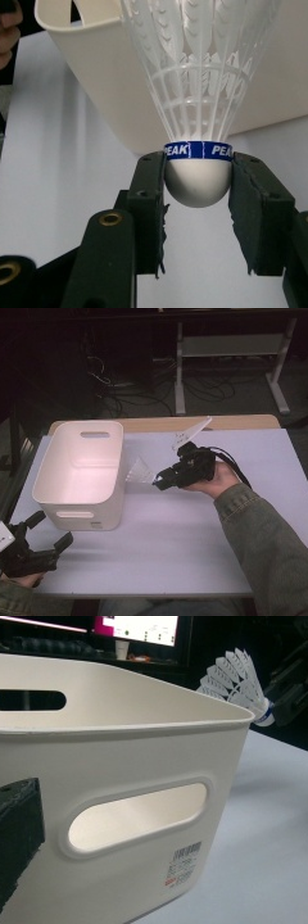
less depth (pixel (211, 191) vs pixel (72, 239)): pixel (211, 191)
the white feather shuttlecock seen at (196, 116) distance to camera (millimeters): 82
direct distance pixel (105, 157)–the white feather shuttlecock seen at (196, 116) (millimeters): 220
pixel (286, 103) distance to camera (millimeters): 230
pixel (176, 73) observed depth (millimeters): 79
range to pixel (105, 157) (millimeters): 292
